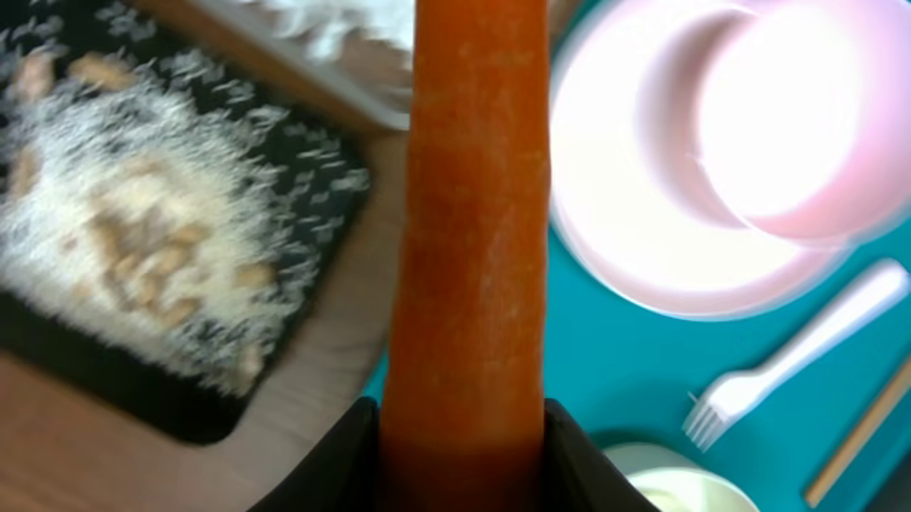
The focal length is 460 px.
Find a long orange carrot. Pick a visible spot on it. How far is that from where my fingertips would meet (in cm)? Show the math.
Where the fingertips would meet: at (452, 421), depth ≈ 9.5 cm
Long orange carrot: at (463, 400), depth ≈ 7.4 cm
Forward = object depth − fingertip depth = 7.4 − 9.5 = -2.1 cm
Right of the fingertips ≈ 0.2 cm
Down from the fingertips ≈ -1.1 cm
Straight-line distance = √(forward² + right² + down²) = √((-2.1)² + 0.2² + (-1.1)²) = 2.4 cm
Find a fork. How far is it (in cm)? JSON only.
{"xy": [874, 292], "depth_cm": 27.0}
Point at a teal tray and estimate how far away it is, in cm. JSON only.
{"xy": [631, 357], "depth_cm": 27.7}
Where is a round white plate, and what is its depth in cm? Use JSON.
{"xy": [701, 269], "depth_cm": 26.6}
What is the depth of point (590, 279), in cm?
27.0
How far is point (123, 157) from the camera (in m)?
0.253
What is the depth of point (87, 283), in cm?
26.1
